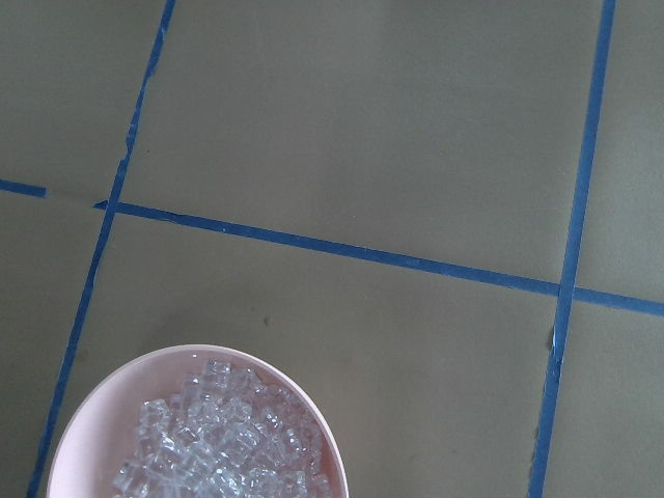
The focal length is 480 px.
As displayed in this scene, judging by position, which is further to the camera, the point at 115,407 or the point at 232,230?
the point at 232,230

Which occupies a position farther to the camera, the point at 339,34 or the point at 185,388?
the point at 339,34

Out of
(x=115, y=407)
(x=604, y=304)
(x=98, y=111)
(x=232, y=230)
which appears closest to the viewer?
(x=115, y=407)

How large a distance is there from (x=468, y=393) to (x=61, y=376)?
356mm

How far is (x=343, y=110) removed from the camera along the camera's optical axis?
0.433m

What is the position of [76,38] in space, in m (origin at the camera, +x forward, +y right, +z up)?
(0.487, -0.262, 0.212)

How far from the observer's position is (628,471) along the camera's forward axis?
0.357m

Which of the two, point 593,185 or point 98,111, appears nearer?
point 593,185

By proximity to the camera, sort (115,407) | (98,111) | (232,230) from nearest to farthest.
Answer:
(115,407) → (232,230) → (98,111)

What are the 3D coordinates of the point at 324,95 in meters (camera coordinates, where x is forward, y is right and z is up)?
(0.438, -0.008, 0.138)

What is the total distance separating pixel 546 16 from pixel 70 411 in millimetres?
547

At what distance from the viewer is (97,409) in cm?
33.6

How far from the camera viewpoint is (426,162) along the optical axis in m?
0.415

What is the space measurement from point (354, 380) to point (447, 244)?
13.7 cm

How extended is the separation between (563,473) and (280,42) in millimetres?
439

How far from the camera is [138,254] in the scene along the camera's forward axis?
0.440m

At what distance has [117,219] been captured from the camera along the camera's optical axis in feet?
1.470

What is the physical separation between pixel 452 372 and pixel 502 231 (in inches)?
4.83

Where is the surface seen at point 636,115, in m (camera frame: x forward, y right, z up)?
(0.397, 0.252, 0.109)

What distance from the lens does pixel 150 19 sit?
47.8 centimetres

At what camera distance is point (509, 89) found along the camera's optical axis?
1.361ft

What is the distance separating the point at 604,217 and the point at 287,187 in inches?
10.43

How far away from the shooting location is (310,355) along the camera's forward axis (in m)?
0.403
